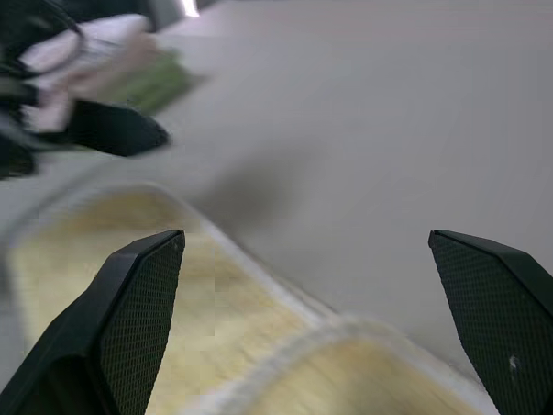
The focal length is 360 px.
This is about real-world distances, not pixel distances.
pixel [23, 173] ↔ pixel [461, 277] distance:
23 cm
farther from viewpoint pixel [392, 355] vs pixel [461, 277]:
pixel [392, 355]
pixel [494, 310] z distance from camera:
7 cm
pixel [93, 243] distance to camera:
25 cm
